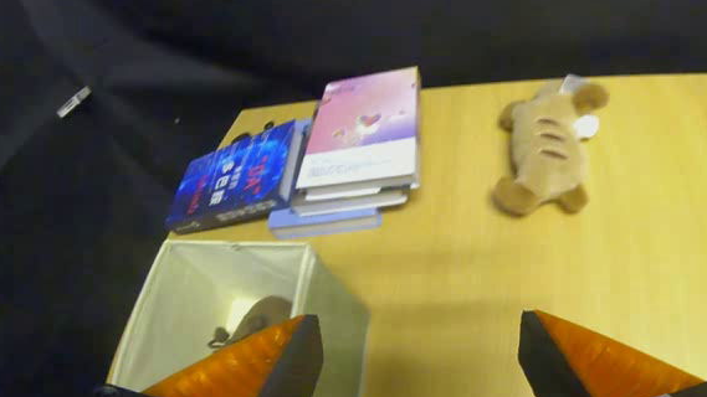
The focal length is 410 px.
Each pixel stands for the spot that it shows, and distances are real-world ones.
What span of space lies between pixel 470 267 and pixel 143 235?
88.2 cm

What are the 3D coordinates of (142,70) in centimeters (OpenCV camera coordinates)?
(-55.7, -35.2, 89.9)

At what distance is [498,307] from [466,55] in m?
0.531

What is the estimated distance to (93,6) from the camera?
75.7 centimetres

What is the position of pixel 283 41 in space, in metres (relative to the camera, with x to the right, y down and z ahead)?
(-0.153, -0.360, 0.768)

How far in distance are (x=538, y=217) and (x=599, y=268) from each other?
4.43 inches

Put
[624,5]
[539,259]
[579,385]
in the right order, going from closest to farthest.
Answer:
1. [579,385]
2. [539,259]
3. [624,5]

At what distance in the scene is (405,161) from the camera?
19.62 inches

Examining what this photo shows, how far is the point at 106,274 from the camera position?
2.913 ft

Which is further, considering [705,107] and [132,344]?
[705,107]

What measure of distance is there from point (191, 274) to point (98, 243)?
2.010 ft

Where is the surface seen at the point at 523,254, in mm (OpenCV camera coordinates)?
(199, 81, 451)

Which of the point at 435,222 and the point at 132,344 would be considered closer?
the point at 132,344

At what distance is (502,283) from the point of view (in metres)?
0.441

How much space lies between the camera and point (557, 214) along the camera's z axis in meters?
0.467

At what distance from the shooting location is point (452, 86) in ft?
2.513

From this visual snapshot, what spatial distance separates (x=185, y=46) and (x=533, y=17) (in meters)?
0.749

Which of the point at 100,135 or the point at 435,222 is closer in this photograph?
the point at 435,222

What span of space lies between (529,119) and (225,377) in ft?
1.740

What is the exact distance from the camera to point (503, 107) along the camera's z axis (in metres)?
0.631

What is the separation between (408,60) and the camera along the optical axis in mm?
741

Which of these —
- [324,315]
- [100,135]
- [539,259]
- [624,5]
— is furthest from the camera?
[100,135]

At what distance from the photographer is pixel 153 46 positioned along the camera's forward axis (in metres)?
0.856
